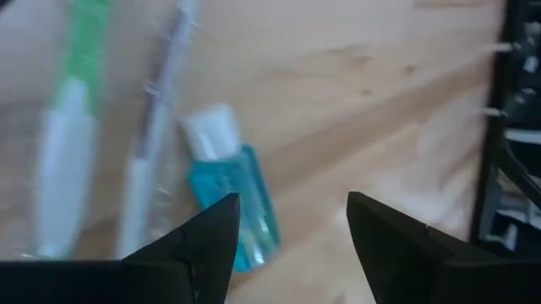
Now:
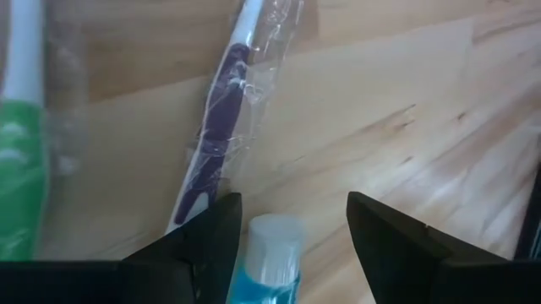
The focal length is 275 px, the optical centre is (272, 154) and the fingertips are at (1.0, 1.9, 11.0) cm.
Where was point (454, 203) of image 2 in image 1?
[411, 150]
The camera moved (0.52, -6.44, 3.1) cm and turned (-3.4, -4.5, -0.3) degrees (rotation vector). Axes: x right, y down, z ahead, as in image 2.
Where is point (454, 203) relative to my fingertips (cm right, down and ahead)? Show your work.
In image 1: (411, 150)
Lens distortion: small
Corrected for the turn = (411, 150) rotated by (3.4, 4.5, 0.3) degrees = (440, 134)
Disparity in y = 134 − 203 = -69 px
Pixels from centre = 134 − 154 = -20 px
Depth = (focal length × move down − pixels from centre × move ahead) / disparity = (275 × (-6.44) − (-20) × 3.1) / (-69) = (-1771 − (-62)) / (-69) = -1709 / (-69) = 24.8 cm
Right of the camera ≈ 16.6 cm
Down from the camera ≈ 4.5 cm
Offset = (right, down, depth) − fingertips = (16.6, 4.5, 24.8) − (1.0, 1.9, 11.0) = (15.6, 2.6, 13.8) cm
Between the fingers? no
